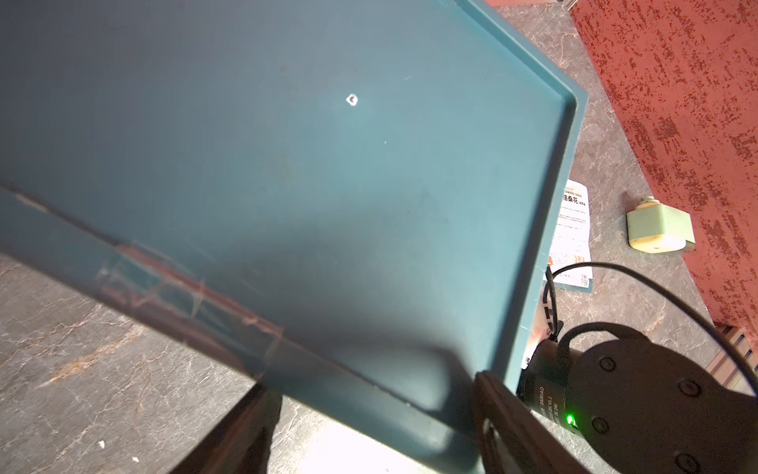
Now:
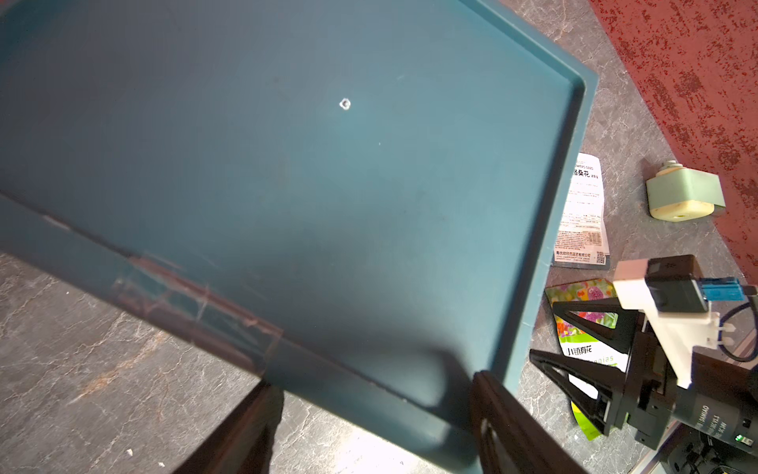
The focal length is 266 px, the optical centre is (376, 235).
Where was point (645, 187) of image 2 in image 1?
[626, 219]
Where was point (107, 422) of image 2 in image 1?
[79, 410]
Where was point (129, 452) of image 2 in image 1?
[101, 444]
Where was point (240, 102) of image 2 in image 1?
[293, 83]
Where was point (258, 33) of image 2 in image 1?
[313, 21]
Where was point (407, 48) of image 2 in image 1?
[446, 56]
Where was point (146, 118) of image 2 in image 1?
[203, 84]
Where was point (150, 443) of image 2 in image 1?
[125, 436]
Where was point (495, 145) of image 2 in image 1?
[520, 155]
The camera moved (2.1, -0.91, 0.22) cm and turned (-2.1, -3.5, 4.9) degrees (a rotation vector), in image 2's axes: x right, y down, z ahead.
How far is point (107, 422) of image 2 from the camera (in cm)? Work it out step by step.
Same point in image 1: (79, 410)
Lens distortion: small, but non-square pixels can throw off triangulation
Depth by eye: about 24.2 cm
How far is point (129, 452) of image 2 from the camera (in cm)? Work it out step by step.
Same point in image 1: (101, 444)
Lens distortion: small, but non-square pixels can throw off triangulation
Depth by eye: about 24.1 cm
